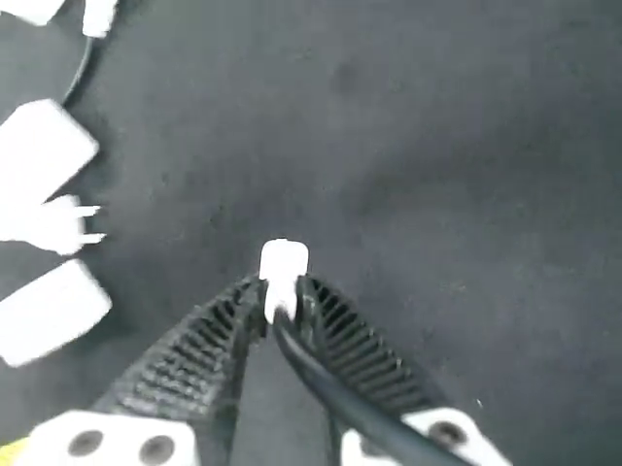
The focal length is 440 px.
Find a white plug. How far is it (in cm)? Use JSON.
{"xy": [52, 225], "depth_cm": 19.6}
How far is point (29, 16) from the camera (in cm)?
18.2
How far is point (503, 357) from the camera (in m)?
0.194
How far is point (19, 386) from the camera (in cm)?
22.1
